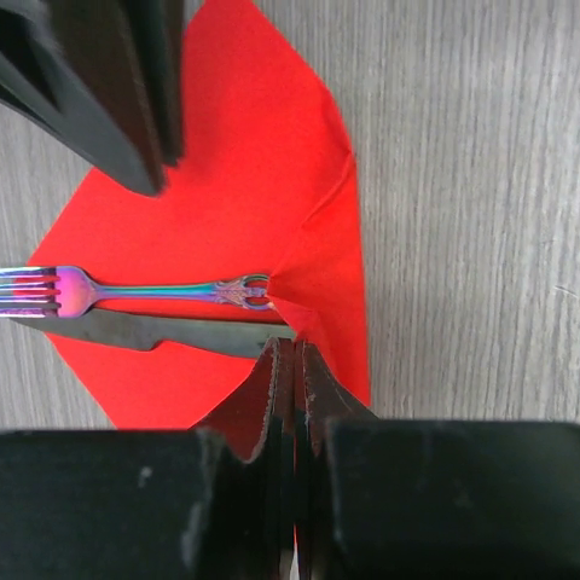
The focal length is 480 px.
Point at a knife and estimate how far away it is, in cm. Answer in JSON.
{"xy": [103, 326], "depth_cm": 24.2}
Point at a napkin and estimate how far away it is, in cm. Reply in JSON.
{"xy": [259, 198], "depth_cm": 19.9}
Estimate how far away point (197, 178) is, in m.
0.207
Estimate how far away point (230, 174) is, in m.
0.201
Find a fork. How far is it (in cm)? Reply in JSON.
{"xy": [59, 290], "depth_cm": 24.2}
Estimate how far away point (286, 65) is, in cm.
18.3
